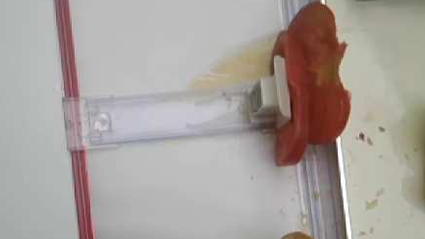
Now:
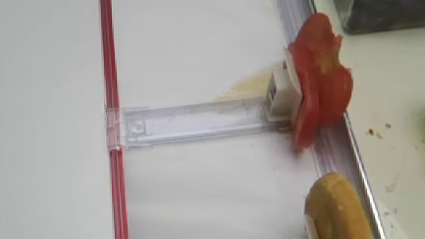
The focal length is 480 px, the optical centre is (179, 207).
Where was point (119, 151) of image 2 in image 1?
[81, 151]
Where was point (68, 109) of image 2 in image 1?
[18, 92]
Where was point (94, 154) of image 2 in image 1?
[54, 154]
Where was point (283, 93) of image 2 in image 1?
[269, 109]
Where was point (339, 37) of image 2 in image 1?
[343, 45]
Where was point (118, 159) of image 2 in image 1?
[80, 162]
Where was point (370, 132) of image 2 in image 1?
[361, 136]
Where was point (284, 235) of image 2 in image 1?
out of view
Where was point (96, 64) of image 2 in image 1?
[48, 26]
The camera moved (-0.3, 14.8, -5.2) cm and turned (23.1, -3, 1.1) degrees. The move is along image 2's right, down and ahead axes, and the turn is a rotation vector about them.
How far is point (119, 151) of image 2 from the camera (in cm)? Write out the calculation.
Same point in image 1: (81, 151)
Lens distortion: small
Without the rotation = (81, 151) rotated by (-23.1, 3, -1.1) degrees = (105, 350)
Disparity in y = 350 - 151 = 199 px
Pixels from centre = 350 - 207 = 143 px
Depth = (focal length * move down - pixels from centre * move ahead) / disparity = (480 * 14.8 - 143 * (-5.2)) / 199 = (7104 - (-743.6)) / 199 = 7847.6 / 199 = 39.4 cm
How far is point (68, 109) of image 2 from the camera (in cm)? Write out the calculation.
Same point in image 1: (18, 92)
Lens distortion: small
Without the rotation = (18, 92) rotated by (-23.1, 3, -1.1) degrees = (47, 292)
Disparity in y = 292 - 109 = 183 px
Pixels from centre = 292 - 207 = 85 px
Depth = (focal length * move down - pixels from centre * move ahead) / disparity = (480 * 14.8 - 85 * (-5.2)) / 183 = (7104 - (-442)) / 183 = 7546 / 183 = 41.2 cm
